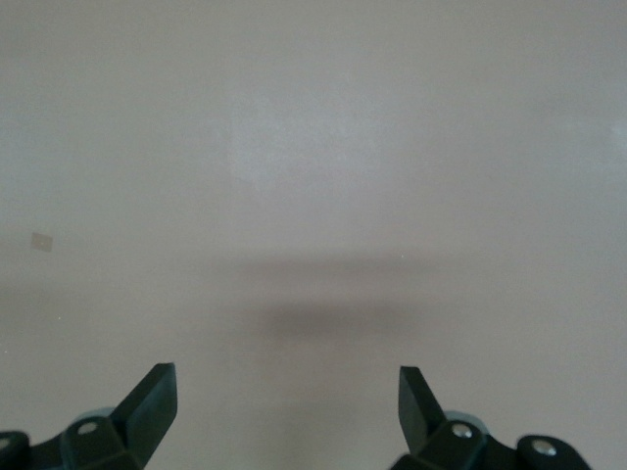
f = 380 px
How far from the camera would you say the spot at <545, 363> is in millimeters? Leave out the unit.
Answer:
575
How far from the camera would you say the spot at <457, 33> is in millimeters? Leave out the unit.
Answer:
519
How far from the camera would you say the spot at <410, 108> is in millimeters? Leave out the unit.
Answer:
531
